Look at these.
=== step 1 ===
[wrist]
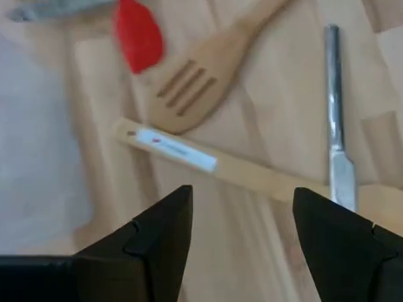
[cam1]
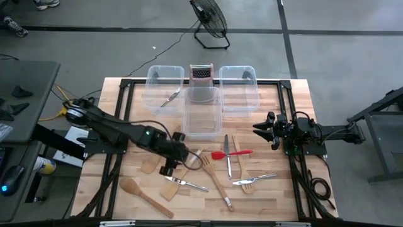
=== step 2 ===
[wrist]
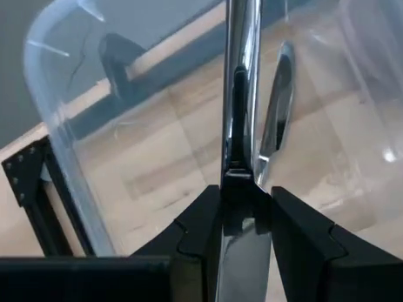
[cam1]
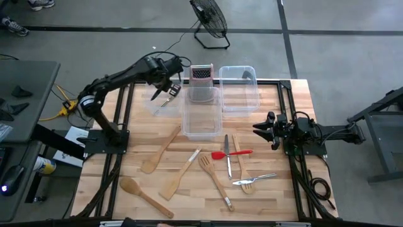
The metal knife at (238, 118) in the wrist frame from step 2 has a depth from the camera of 9.4 cm.
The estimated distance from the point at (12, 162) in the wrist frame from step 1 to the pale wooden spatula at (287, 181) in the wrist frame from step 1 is 25.6 cm.
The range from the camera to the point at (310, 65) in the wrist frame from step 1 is 25.0 cm.
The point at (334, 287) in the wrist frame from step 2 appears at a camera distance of 5.5 cm.
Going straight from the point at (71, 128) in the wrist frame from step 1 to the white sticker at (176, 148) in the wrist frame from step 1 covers 10.4 cm.
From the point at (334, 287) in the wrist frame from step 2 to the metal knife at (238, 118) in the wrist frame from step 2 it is 5.7 cm.
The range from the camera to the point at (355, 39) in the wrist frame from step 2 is 24.7 cm.
